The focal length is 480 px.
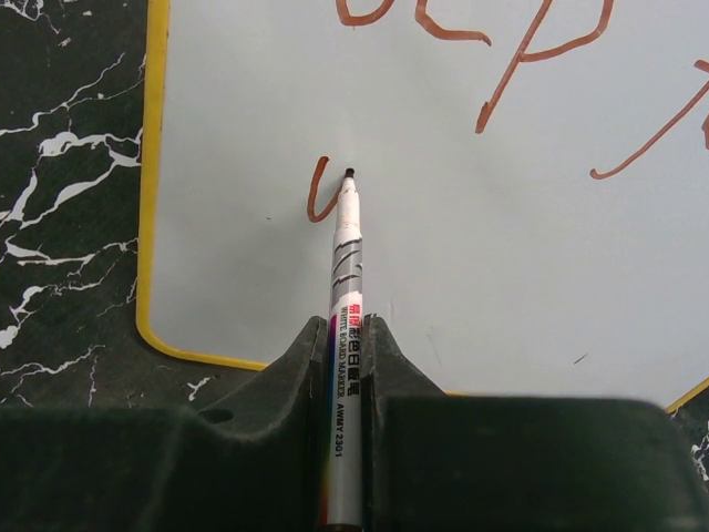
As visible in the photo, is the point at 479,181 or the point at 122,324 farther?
the point at 122,324

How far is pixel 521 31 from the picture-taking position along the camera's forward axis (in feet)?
0.513

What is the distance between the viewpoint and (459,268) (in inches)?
8.97

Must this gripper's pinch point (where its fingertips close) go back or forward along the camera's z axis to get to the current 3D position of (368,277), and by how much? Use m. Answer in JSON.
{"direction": "forward", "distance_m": 0.080}

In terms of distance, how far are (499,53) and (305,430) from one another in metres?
0.141

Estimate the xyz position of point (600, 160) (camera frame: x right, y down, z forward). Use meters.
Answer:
(0.100, -0.043, 0.191)

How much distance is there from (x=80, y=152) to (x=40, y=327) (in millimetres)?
101

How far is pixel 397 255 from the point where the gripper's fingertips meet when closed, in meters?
0.078

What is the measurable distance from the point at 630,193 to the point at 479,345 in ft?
0.367

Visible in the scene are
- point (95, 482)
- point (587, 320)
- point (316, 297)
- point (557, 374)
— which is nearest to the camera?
point (95, 482)

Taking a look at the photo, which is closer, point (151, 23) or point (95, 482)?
point (95, 482)

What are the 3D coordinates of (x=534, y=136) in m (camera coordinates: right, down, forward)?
(0.070, -0.050, 0.183)

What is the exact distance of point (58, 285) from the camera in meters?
0.268

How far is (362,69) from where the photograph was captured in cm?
16.3

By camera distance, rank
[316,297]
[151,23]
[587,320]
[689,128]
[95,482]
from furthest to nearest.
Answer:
1. [587,320]
2. [316,297]
3. [689,128]
4. [151,23]
5. [95,482]

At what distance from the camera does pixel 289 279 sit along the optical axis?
0.748 ft

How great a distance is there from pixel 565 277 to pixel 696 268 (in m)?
0.067

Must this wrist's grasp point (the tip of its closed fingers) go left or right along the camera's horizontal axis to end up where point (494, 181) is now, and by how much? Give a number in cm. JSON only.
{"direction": "right", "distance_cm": 6.0}

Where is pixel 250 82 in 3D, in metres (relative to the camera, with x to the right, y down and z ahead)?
(-0.035, -0.062, 0.165)

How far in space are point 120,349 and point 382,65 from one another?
0.212 m

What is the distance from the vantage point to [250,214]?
201 millimetres

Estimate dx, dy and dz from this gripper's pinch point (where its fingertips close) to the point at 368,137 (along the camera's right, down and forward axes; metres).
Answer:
(0.008, -0.067, 0.031)

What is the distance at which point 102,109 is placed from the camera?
0.290 metres

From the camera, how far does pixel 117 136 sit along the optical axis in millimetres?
290

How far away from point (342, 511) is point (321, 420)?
0.019 meters

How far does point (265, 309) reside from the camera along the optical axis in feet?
0.787

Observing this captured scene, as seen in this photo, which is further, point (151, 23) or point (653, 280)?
point (653, 280)
